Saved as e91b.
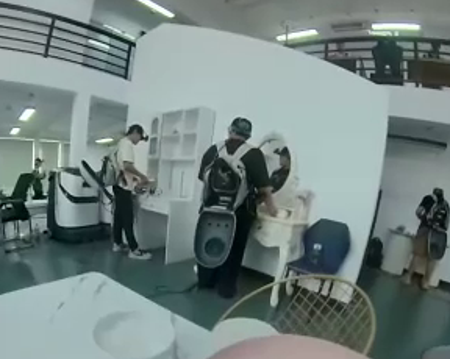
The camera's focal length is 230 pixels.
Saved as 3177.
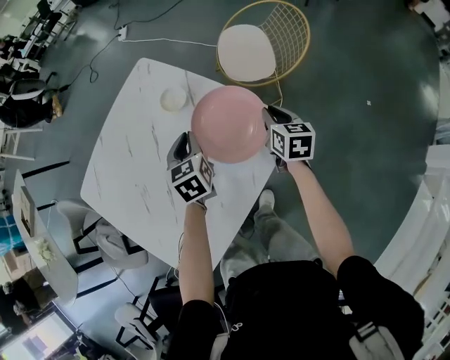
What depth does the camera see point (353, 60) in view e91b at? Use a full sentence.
The distance from the camera to point (353, 60) in view e91b is 3.57 m.
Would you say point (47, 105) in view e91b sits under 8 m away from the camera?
Yes.
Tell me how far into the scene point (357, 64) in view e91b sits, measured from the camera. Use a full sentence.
The scene depth at point (357, 64) in view e91b is 3.67 m.
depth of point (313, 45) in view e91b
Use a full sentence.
The estimated depth of point (313, 45) in view e91b from the camera is 4.05 m.
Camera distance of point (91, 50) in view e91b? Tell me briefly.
Point (91, 50) in view e91b sits 3.70 m from the camera.
